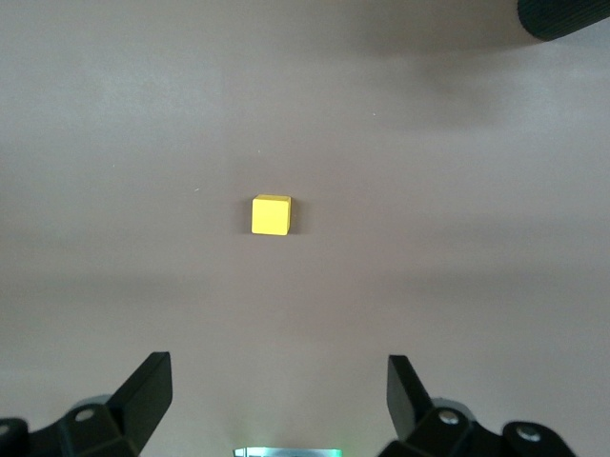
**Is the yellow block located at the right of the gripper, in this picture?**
No

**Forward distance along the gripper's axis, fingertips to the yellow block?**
35.5 cm

